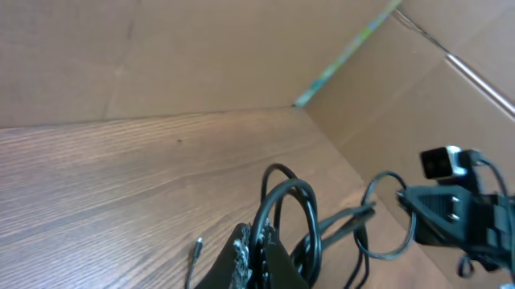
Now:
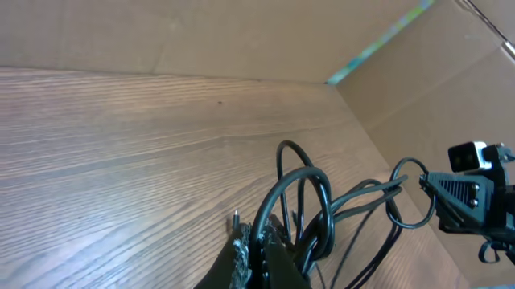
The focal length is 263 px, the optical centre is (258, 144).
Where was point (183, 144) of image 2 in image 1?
[139, 191]
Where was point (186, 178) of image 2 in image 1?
[142, 228]
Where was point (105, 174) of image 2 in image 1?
[45, 239]
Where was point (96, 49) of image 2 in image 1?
[33, 104]
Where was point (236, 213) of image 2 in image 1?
[202, 258]
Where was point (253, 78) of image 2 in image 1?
[214, 110]
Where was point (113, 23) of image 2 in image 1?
[49, 77]
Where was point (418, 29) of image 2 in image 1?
[371, 47]
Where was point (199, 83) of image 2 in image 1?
[157, 124]
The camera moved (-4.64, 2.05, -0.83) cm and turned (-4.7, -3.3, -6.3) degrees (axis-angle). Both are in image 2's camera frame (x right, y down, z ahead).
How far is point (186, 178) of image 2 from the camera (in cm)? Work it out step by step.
In image 1: (142, 228)
Lens distortion: small
Corrected for the turn = (142, 228) rotated by (4.7, 3.3, 6.3) degrees = (155, 191)
Parallax in x = 155 - 186 = -31 px
Pixels from centre = 155 - 258 = -103 px
Depth = (focal length * move right - pixels from centre * move ahead) / parallax = (263 * (-4.64) - (-103) * (-0.83)) / (-31) = (-1220.32 - 85.49) / (-31) = -1305.81 / (-31) = 42.1 cm
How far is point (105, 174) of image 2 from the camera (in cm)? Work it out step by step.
In image 1: (45, 239)
Lens distortion: small
Corrected for the turn = (45, 239) rotated by (4.7, 3.3, 6.3) degrees = (66, 190)
Parallax in x = 66 - 105 = -39 px
Pixels from centre = 66 - 258 = -192 px
Depth = (focal length * move right - pixels from centre * move ahead) / parallax = (263 * (-4.64) - (-192) * (-0.83)) / (-39) = (-1220.32 - 159.36) / (-39) = -1379.68 / (-39) = 35.4 cm
